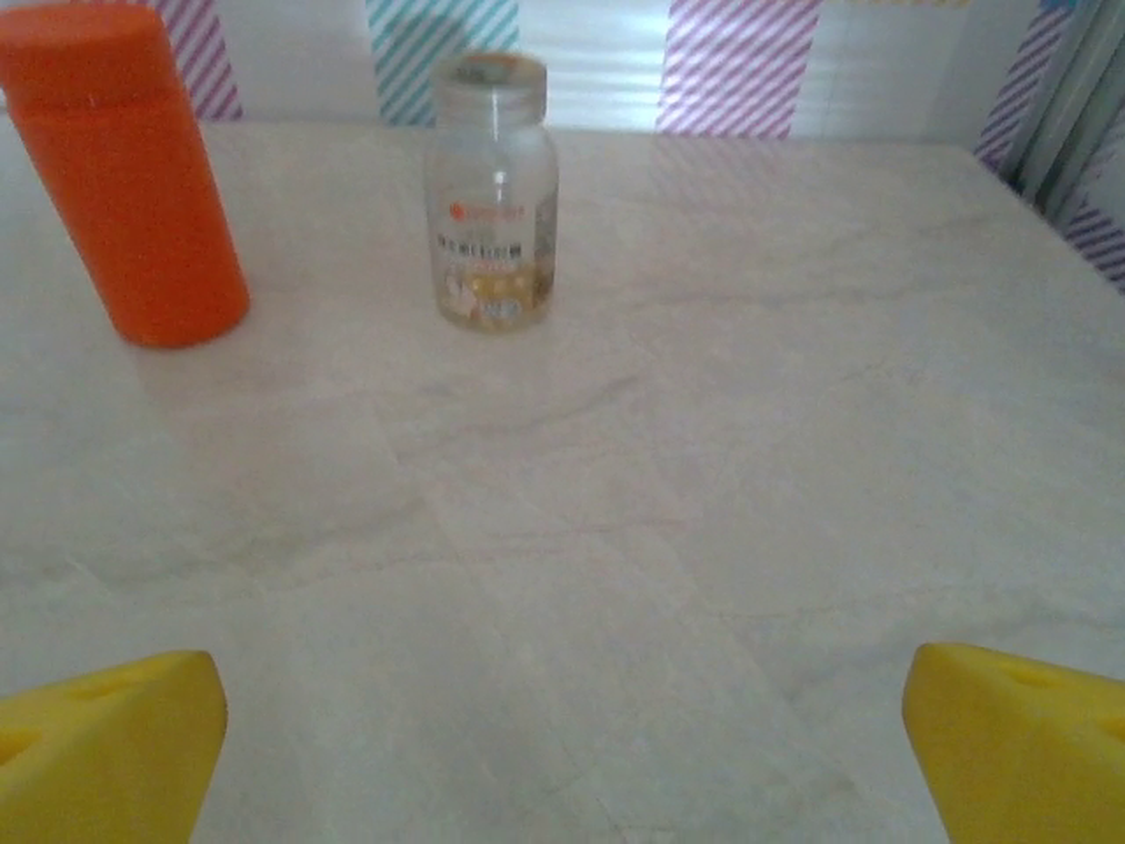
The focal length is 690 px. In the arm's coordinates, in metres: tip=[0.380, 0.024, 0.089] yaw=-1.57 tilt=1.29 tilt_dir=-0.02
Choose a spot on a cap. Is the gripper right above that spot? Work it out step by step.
Cap: at (498, 88)
Where the gripper would land: below the picture
Offset right in the picture ≈ -0.020 m
Offset up in the picture ≈ 0.194 m
Picture right, in the arm's axes = (cos(yaw), sin(yaw)) = (cos(-1.57), sin(-1.57)) = (0.001, -1.000)
Picture up, in the arm's axes = (-sin(yaw), cos(yaw)) = (1.000, 0.001)
Move = offset right · picture right + offset up · picture up = -0.020 · (0.001, -1.000) + 0.194 · (1.000, 0.001) = (0.194, 0.020) m
New position = tip + move = (0.380, 0.024) + (0.194, 0.020) = (0.574, 0.044) m
Distance to move = √(0.194² + 0.020²) = 0.195 m
Lined up (within 0.02 m)? 0.195 ≥ 0.02, so no
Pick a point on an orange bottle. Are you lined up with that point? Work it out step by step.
Orange bottle: at (99, 106)
Where the gripper would land: below the picture
Offset right in the picture ≈ -0.140 m
Offset up in the picture ≈ 0.174 m
Picture right, in the arm's axes = (cos(yaw), sin(yaw)) = (cos(-1.57), sin(-1.57)) = (0.001, -1.000)
Picture up, in the arm's axes = (-sin(yaw), cos(yaw)) = (1.000, 0.001)
Move = offset right · picture right + offset up · picture up = -0.140 · (0.001, -1.000) + 0.174 · (1.000, 0.001) = (0.174, 0.140) m
New position = tip + move = (0.380, 0.024) + (0.174, 0.140) = (0.554, 0.164) m
Distance to move = √(0.174² + 0.140²) = 0.223 m
Lined up (within 0.02 m)? 0.223 ≥ 0.02, so no
